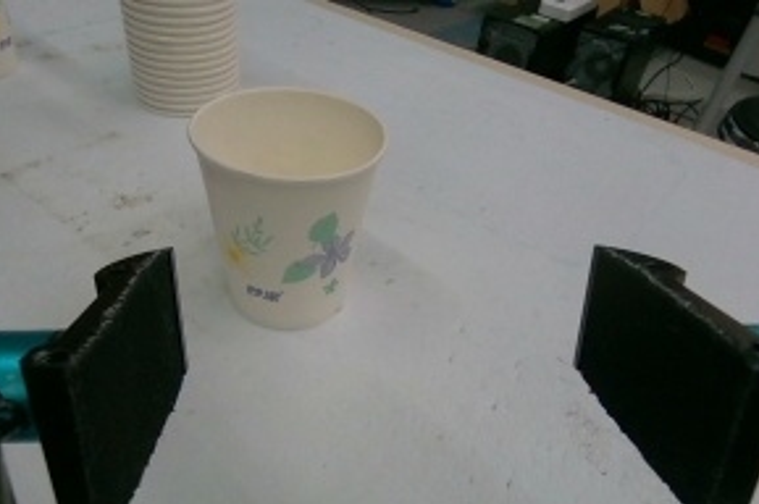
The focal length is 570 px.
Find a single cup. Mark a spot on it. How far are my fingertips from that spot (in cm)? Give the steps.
Where the fingertips would meet: at (380, 347), depth ≈ 11.2 cm
Single cup: at (292, 208), depth ≈ 19.9 cm
Forward = object depth - fingertip depth = 19.9 - 11.2 = 8.7 cm
Right of the fingertips ≈ -2.4 cm
Down from the fingertips ≈ -4.3 cm
Straight-line distance = √(forward² + right² + down²) = √(8.7² + (-2.4)² + (-4.3)²) = 10.0 cm
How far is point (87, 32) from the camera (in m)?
0.473
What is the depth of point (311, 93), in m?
0.232
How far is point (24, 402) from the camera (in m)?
0.077
